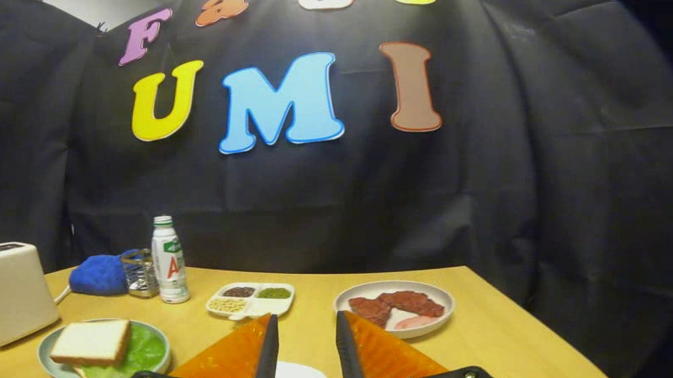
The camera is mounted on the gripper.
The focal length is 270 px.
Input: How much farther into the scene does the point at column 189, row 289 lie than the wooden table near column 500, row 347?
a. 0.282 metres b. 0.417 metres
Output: a. 0.282 metres
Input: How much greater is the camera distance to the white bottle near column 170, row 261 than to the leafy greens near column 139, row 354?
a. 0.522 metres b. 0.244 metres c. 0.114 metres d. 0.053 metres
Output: b. 0.244 metres
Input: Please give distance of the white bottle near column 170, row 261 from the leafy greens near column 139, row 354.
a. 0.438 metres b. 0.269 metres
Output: b. 0.269 metres
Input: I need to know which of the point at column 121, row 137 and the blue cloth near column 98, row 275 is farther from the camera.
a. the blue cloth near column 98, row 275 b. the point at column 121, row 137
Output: b. the point at column 121, row 137
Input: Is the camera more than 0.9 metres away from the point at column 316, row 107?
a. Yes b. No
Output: b. No
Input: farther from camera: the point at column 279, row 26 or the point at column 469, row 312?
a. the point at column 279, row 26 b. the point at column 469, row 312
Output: a. the point at column 279, row 26
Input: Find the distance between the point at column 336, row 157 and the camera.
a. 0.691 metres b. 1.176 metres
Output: a. 0.691 metres
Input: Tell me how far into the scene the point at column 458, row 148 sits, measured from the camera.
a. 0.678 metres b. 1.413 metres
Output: a. 0.678 metres
